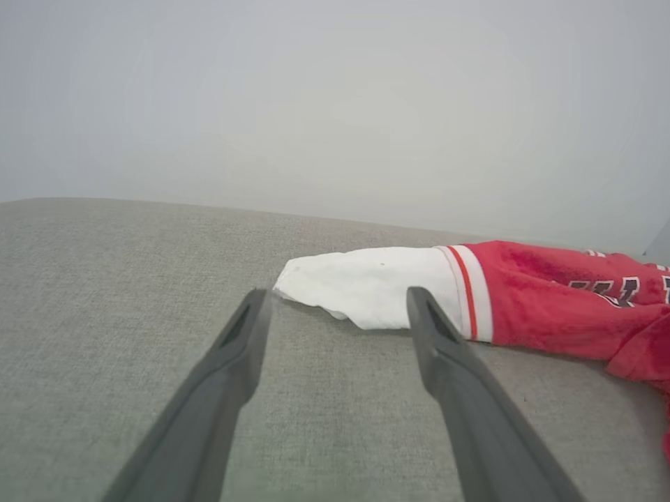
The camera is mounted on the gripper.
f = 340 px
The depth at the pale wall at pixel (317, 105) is 489 millimetres.
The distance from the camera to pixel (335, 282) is 226 millimetres.
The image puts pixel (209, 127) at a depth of 497 millimetres.
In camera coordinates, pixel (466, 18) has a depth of 440 millimetres.
